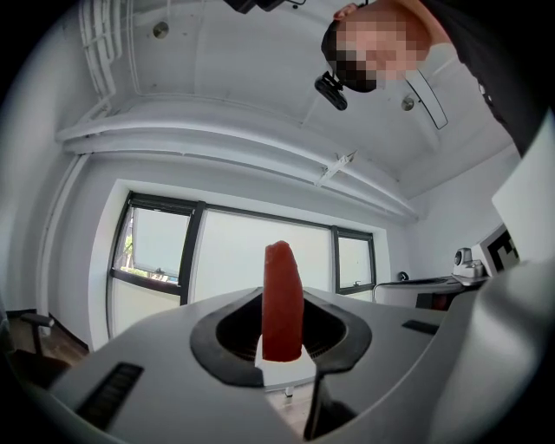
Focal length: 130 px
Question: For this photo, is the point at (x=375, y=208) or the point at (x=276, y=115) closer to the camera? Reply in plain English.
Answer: Between the point at (x=276, y=115) and the point at (x=375, y=208), the nearer to the camera turns out to be the point at (x=276, y=115).

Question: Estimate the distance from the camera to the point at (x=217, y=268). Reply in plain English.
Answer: The z-distance from the camera to the point at (x=217, y=268) is 1.19 m.

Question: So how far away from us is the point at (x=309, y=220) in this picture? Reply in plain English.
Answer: From the lens, the point at (x=309, y=220) is about 1.56 m away.

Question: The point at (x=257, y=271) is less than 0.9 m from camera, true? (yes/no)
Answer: no

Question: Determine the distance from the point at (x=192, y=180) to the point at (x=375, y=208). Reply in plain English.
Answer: The segment joining the point at (x=192, y=180) and the point at (x=375, y=208) has a length of 2.23 m.

